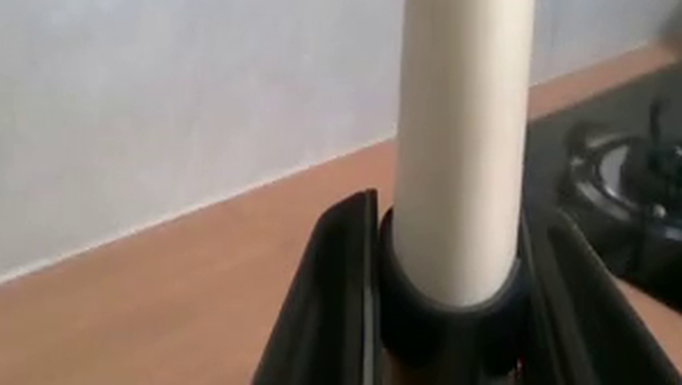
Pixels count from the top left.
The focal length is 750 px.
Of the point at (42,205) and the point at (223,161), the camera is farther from the point at (223,161).
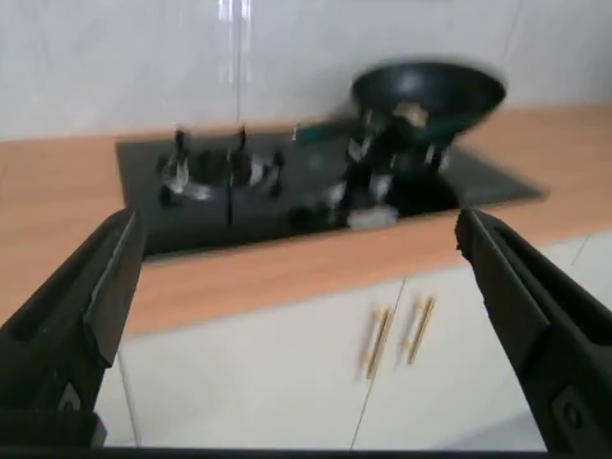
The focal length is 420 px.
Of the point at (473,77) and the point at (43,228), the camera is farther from the point at (473,77).
